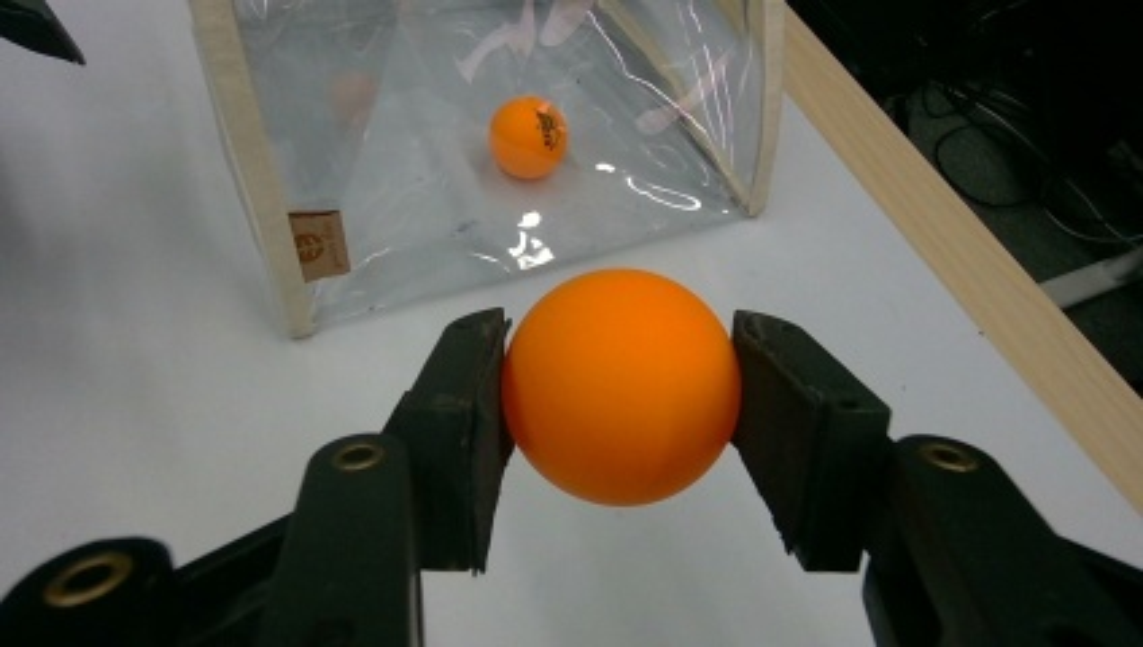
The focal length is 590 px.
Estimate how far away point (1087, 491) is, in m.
0.282
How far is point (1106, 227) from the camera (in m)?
1.396
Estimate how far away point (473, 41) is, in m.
0.357
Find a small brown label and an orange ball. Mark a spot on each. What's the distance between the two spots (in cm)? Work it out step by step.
Small brown label: pixel (319, 235), depth ~ 22.1 cm
Orange ball: pixel (529, 128), depth ~ 28.6 cm
Offset across the image ~ 9.7 cm
Depth offset = 28.6 - 22.1 = 6.5 cm
Distance = sqrt(offset across the image**2 + depth offset**2) = sqrt(9.7**2 + 6.5**2) = 11.7 cm
